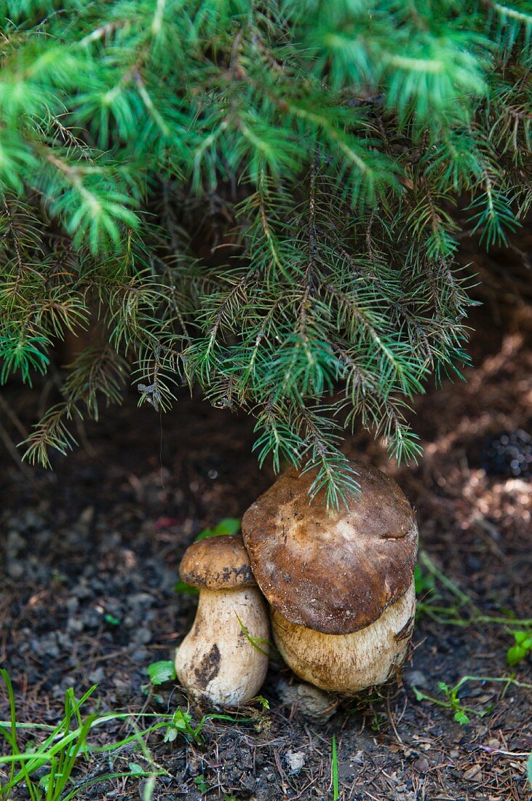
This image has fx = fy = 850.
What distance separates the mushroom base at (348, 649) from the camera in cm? Close to 50.3 cm.
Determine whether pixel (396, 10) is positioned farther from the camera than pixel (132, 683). No.
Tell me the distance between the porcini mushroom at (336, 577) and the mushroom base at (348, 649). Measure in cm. The distance is about 5.1 cm.
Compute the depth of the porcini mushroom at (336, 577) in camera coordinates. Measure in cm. Approximately 48.3 cm.
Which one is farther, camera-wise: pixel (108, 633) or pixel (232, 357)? Pixel (108, 633) is deeper.
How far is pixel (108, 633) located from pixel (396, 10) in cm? ~44.6 cm
